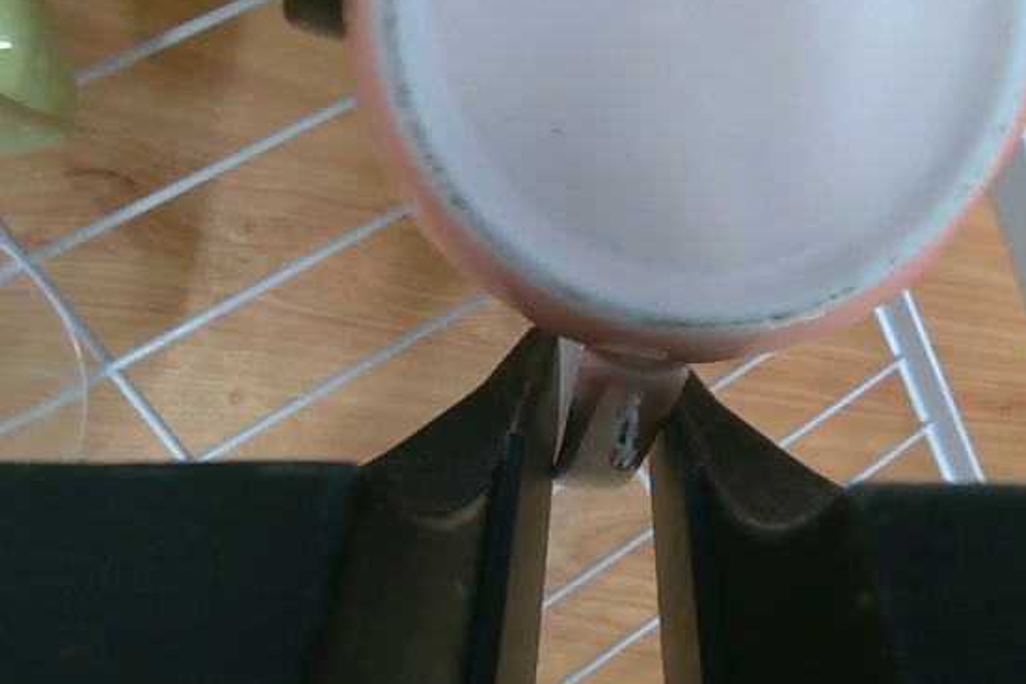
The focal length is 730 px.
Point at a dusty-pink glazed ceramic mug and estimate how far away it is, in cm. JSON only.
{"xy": [697, 66], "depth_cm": 7.4}
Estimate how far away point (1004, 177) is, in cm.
14.3
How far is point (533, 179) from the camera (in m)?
0.07
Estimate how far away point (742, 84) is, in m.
0.07
